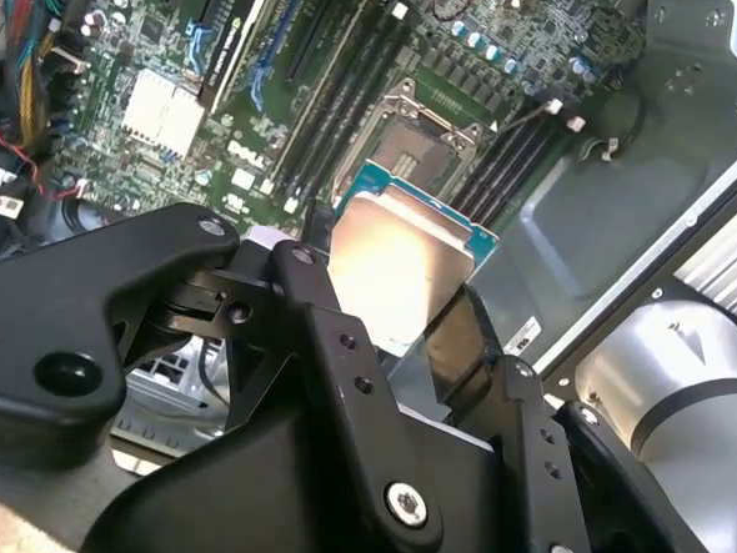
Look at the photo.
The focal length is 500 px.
range to the spot at pixel <730, 249>:
41.2 centimetres
lens-to-spot at pixel <582, 455> distance:
10.6 centimetres
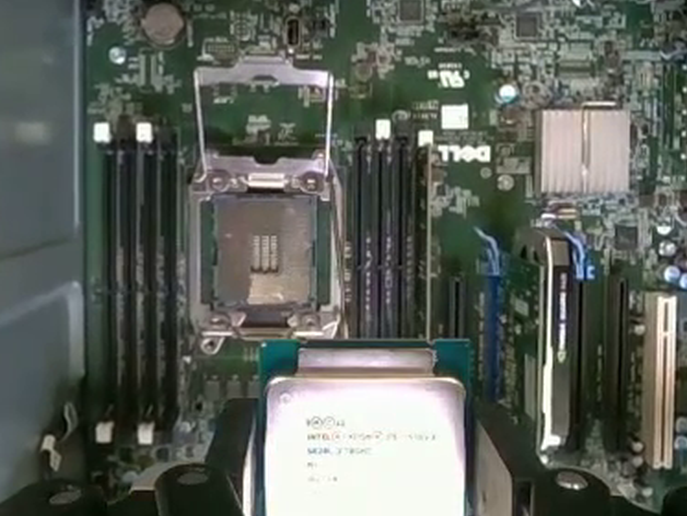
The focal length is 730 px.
range to the spot at pixel <684, 59>:
36.4 centimetres
lens-to-spot at pixel <133, 128> distance:
34.0 centimetres
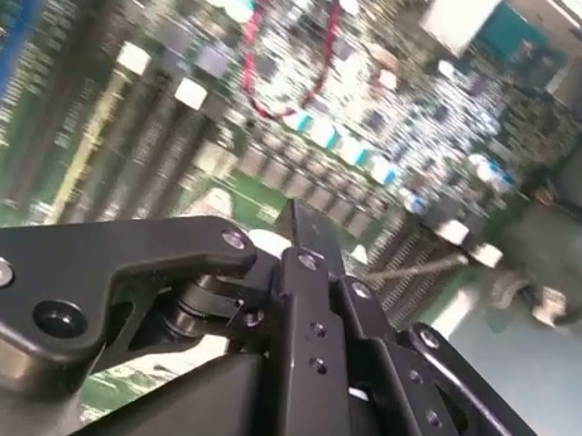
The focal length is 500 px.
range to the spot at pixel <386, 127>:
19.8 centimetres
lens-to-spot at pixel <48, 275> distance:
7.2 centimetres
